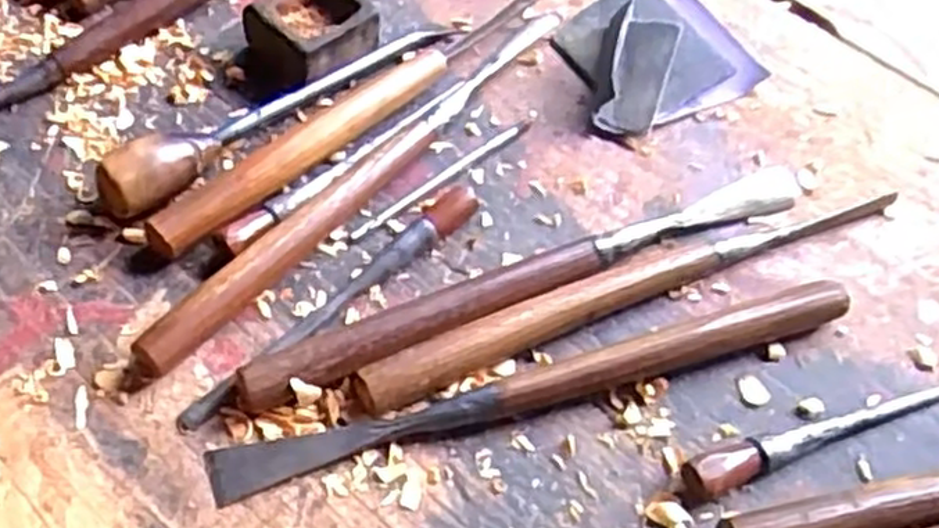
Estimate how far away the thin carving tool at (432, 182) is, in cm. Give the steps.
Opposite edges: (347, 242), (531, 120)
Real size parallel to the image plane ~ 9.7 cm
Size in pixels = sqrt((531 - 347)**2 + (242 - 120)**2) = 221 px
Focal length ~ 930 px
Depth = focal length * real size / size in pixels = 930 * 9.7 / 221 = 40.8 cm
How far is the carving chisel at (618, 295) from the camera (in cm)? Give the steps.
Opposite edges: (362, 408), (894, 194)
Real size parallel to the image plane ~ 23.3 cm
Size in pixels = sqrt((894 - 362)**2 + (408 - 194)**2) = 573 px
Depth = focal length * real size / size in pixels = 930 * 23.3 / 573 = 37.8 cm
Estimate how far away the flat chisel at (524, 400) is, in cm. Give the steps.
Opposite edges: (207, 481), (848, 294)
Real size parallel to the image plane ~ 25.1 cm
Size in pixels = sqrt((848 - 207)**2 + (481 - 294)**2) = 668 px
Depth = focal length * real size / size in pixels = 930 * 25.1 / 668 = 34.9 cm
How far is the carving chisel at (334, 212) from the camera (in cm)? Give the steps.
Opposite edges: (131, 374), (559, 14)
Real size parallel to the image plane ~ 24.0 cm
Size in pixels = sqrt((559 - 131)**2 + (374 - 14)**2) = 559 px
Depth = focal length * real size / size in pixels = 930 * 24.0 / 559 = 39.9 cm
